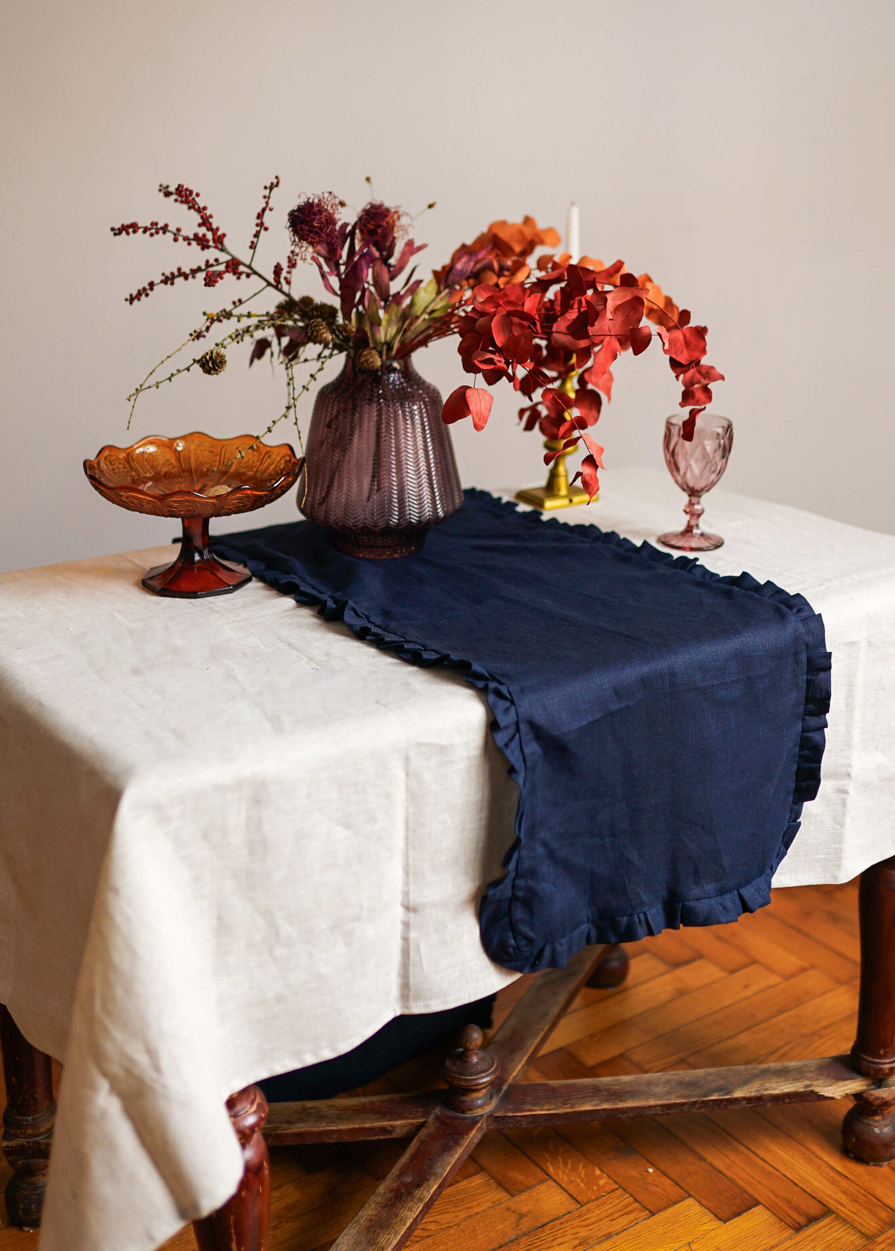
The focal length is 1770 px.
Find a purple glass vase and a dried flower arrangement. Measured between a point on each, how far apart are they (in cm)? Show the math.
Purple glass vase: pixel (378, 460), depth ≈ 196.6 cm
Dried flower arrangement: pixel (457, 298), depth ≈ 201.2 cm
Gap in the image plane ≈ 20.9 cm
Depth gap = 201.2 - 196.6 = 4.6 cm
Total distance = sqrt(gap in the image plane^2 + depth gap^2) = sqrt(20.9^2 + 4.6^2) = 21.4 cm
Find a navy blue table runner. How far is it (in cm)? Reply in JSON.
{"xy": [599, 711], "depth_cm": 169.7}
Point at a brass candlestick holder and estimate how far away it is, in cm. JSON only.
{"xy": [557, 472], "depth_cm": 227.5}
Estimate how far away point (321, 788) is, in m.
1.589
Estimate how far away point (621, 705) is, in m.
1.714
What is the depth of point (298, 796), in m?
1.580
